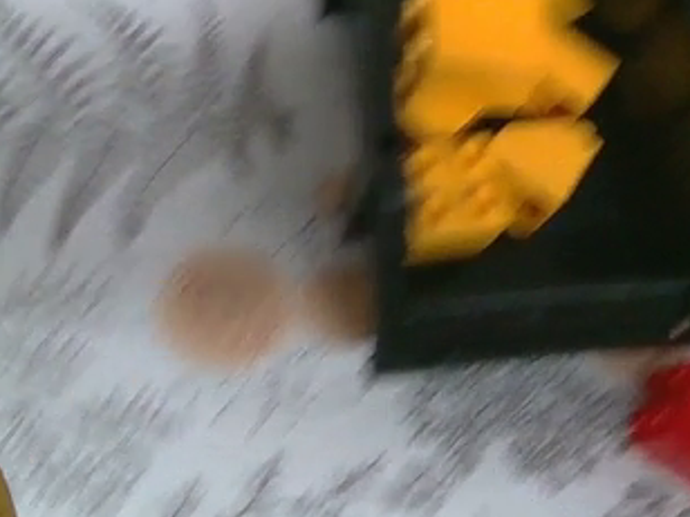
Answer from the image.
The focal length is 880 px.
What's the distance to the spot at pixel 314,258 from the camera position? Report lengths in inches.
I'd estimate 12.1 inches.
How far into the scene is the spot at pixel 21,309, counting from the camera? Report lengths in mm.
Estimated at 288 millimeters.
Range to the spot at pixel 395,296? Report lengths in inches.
Somewhere near 10.2 inches.
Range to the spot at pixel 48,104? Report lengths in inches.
Approximately 12.2 inches.
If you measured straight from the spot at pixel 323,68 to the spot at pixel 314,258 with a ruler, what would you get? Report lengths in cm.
I'd say 7.5 centimeters.
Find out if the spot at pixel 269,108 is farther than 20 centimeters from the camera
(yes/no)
yes
